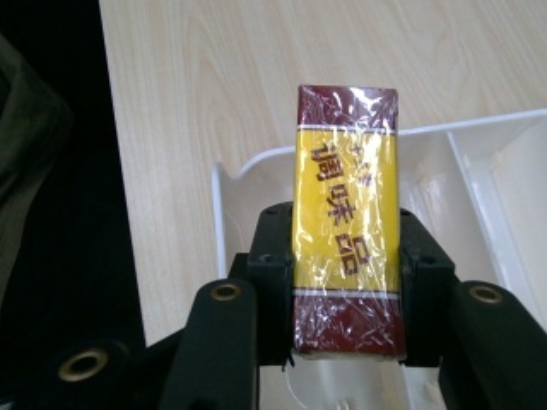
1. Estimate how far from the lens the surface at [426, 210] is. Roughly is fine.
approximately 23 cm
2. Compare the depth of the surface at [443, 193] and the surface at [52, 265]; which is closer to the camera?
the surface at [443, 193]
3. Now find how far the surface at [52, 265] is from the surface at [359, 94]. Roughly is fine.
approximately 33 cm
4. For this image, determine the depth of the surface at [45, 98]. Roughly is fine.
approximately 38 cm
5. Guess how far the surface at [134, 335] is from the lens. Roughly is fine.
approximately 33 cm
